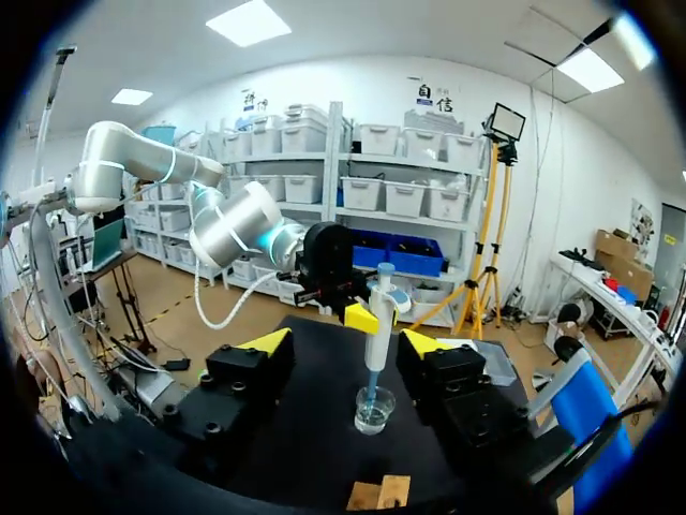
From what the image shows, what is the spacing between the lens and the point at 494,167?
123.3 cm

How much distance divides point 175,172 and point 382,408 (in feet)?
2.36

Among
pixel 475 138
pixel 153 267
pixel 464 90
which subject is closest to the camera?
pixel 475 138

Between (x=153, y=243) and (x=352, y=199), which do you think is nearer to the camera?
(x=352, y=199)

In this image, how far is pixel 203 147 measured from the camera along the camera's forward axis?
1813mm

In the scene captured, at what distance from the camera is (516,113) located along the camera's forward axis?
972 millimetres

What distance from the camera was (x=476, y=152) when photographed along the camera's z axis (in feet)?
4.42

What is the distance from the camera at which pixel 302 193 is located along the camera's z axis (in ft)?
5.85

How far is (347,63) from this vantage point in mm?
1793

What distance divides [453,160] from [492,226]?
879 mm

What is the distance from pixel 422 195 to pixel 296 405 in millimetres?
1429

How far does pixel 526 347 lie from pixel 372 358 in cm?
213.8

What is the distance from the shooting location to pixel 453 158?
1.43m

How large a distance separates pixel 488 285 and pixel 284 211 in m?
2.12

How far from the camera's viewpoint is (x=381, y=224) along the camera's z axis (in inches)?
87.66

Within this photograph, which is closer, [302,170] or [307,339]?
[307,339]

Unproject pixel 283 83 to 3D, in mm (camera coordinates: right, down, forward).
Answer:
(-730, -1905, 1988)

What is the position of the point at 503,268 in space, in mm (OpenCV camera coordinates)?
(1647, 194, 1981)

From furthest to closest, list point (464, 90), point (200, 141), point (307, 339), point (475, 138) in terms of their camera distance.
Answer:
point (200, 141) > point (464, 90) > point (475, 138) > point (307, 339)

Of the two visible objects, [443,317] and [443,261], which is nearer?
[443,261]

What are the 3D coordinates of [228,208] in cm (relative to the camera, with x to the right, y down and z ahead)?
(-20.9, -7.4, 35.6)

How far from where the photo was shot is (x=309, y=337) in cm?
58.1

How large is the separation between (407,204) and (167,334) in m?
2.17
